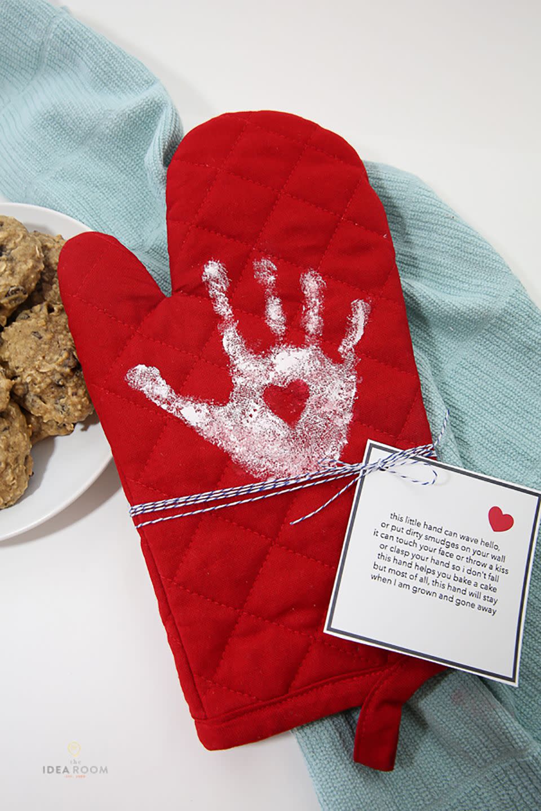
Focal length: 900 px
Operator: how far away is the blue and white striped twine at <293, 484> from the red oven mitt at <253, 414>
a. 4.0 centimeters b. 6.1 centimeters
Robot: a
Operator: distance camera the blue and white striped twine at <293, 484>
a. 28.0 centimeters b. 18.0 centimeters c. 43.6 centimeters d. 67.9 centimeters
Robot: c
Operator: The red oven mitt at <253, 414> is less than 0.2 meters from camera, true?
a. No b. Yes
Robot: a
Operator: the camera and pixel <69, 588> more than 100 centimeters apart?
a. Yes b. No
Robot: b
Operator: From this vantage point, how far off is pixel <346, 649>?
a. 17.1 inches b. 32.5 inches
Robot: a
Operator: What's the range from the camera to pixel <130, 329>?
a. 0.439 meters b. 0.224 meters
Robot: a
